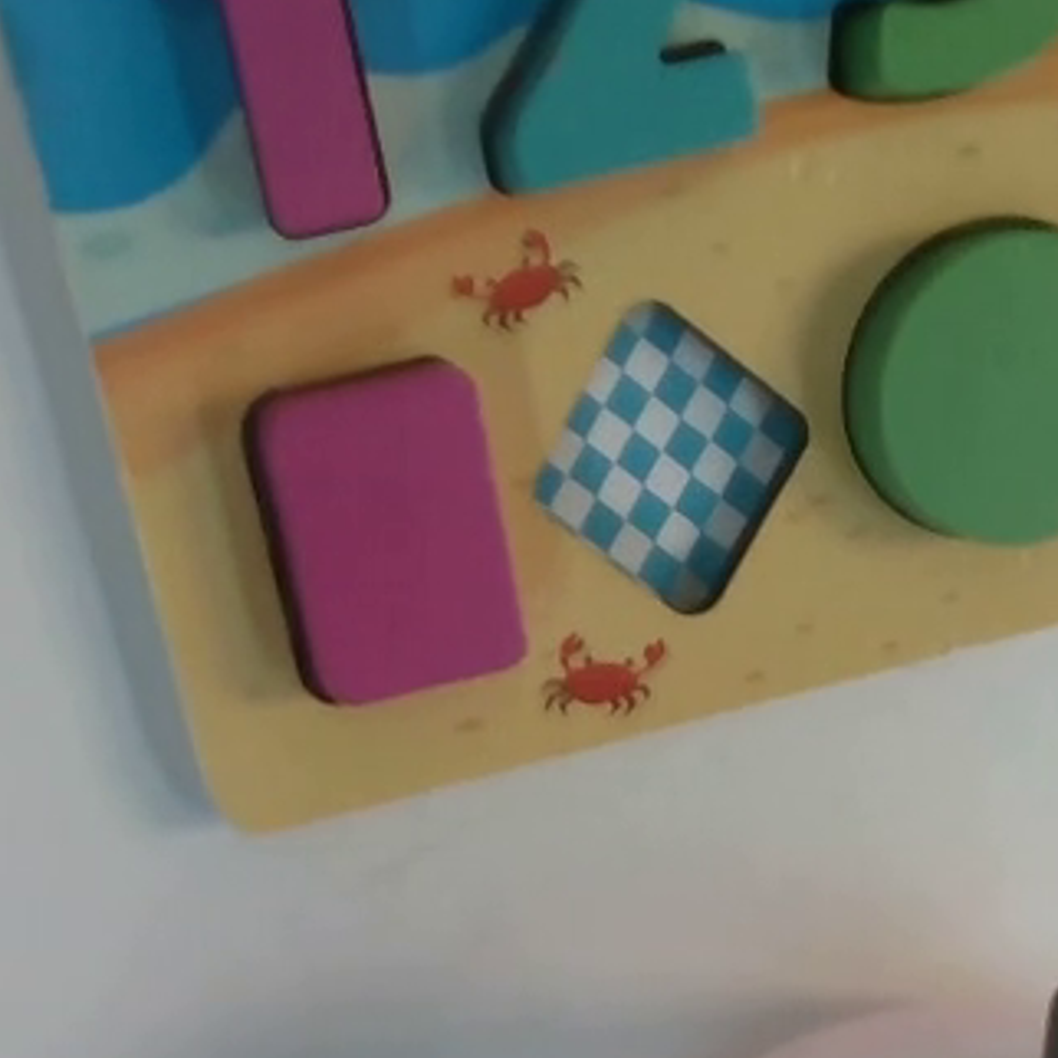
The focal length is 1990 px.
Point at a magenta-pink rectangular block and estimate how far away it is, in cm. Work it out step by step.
Location: (372, 464)
Endpoints: (353, 380), (423, 687)
Span in pixels = sqrt((423 - 353)^2 + (687 - 380)^2) = 315 px
Real span: about 3.3 cm
Depth = focal length * real span / span in pixels = 1990 * 3.3 / 315 = 20.8 cm
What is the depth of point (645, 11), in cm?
20.1
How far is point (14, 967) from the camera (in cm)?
23.1
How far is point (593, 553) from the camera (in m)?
0.221
